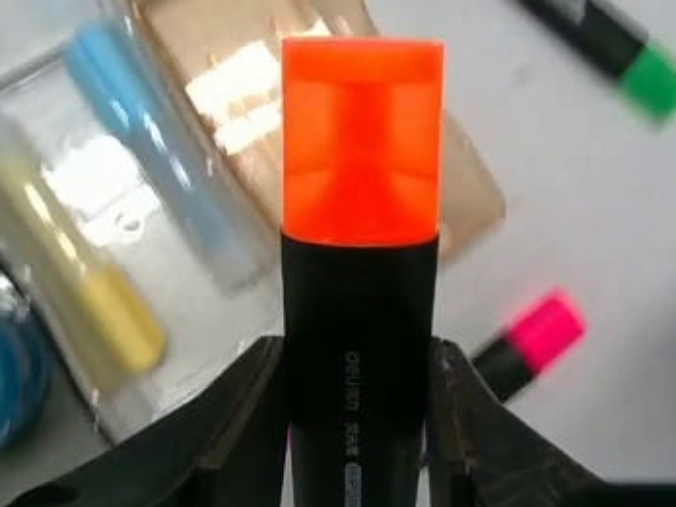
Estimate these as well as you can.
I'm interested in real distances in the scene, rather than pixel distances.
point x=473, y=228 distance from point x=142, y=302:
0.150m
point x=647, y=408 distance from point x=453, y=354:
0.275m
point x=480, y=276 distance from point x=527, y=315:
0.028m
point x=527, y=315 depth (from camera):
0.346m
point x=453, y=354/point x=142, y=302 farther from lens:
point x=142, y=302
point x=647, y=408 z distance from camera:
0.365m
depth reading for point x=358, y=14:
0.345m
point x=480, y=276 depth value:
0.352m
